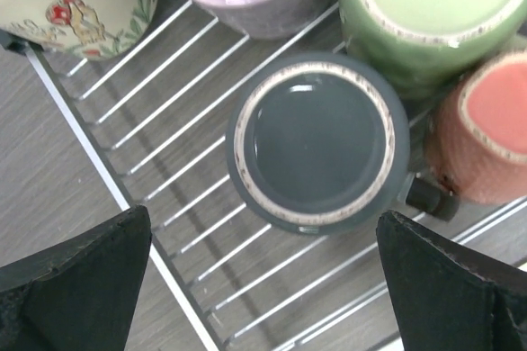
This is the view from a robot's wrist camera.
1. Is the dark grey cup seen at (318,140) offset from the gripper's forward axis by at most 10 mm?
no
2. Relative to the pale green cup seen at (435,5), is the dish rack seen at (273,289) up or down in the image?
down
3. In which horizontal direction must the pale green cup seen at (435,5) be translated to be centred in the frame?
left
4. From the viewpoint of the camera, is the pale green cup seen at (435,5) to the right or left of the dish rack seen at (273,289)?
right
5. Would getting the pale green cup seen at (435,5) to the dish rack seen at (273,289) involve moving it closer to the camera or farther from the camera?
farther
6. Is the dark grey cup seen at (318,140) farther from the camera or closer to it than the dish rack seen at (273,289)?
closer
